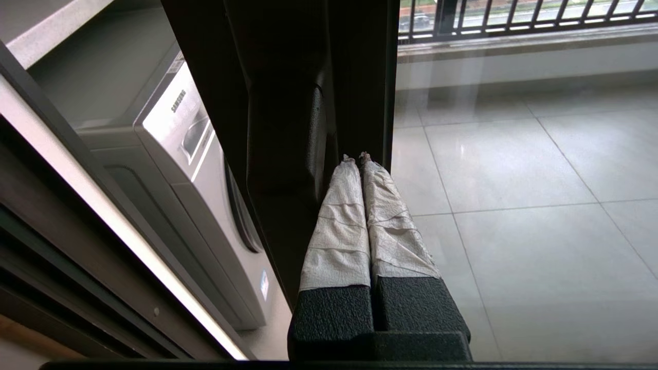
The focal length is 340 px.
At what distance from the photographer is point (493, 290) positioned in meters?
1.127

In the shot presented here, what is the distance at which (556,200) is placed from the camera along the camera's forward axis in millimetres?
1337

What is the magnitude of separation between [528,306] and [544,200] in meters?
0.473

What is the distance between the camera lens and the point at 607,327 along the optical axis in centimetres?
103.5

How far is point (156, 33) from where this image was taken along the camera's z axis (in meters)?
0.778

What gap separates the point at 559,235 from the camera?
1238mm

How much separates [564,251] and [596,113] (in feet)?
2.790

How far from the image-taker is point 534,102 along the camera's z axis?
167.7 cm

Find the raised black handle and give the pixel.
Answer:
(288, 154)

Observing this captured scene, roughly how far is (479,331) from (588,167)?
0.929 m

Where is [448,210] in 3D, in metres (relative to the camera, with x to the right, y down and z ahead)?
(0.470, 0.085, 1.335)

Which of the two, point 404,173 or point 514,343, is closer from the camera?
point 514,343

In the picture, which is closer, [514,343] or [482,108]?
[514,343]

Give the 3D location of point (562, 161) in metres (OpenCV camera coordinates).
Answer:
(1.018, -0.124, 1.455)

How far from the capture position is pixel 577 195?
135.0cm

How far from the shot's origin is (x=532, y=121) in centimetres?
160.4

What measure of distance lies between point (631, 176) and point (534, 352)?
0.923m
